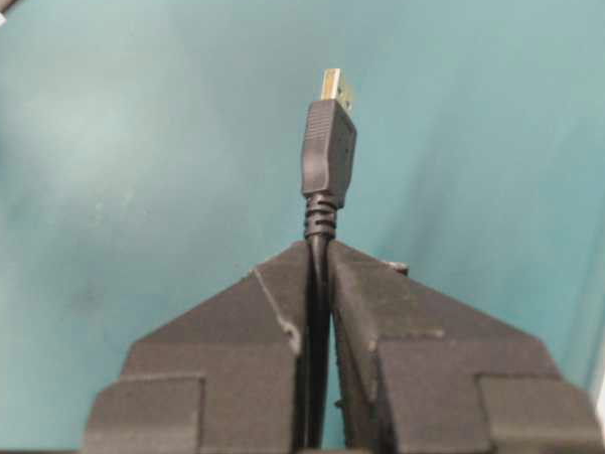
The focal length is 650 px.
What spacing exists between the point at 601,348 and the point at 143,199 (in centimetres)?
15.8

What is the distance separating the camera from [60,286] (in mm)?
204

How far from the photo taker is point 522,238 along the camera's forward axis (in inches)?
9.07

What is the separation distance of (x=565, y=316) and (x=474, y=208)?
0.047 meters

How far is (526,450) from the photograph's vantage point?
0.064 m

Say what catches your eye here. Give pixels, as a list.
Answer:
- round black wire (317, 291)

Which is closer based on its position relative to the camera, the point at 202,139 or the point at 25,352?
the point at 25,352

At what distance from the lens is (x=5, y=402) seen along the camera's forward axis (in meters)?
0.188

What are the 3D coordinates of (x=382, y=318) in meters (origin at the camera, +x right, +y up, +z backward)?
(0.011, -0.013, -0.090)

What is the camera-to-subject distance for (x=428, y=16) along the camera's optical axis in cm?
27.4

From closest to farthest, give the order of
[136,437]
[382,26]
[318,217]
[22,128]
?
[136,437], [318,217], [22,128], [382,26]

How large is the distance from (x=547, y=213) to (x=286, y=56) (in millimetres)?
114

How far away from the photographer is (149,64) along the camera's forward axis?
0.246 metres

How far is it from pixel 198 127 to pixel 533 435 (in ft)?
0.622

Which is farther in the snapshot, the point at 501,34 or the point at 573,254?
the point at 501,34

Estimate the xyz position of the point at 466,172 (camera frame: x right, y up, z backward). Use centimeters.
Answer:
(6.0, 2.0, -24.0)

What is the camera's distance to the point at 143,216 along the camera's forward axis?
0.712ft

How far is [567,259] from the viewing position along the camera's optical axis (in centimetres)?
22.9
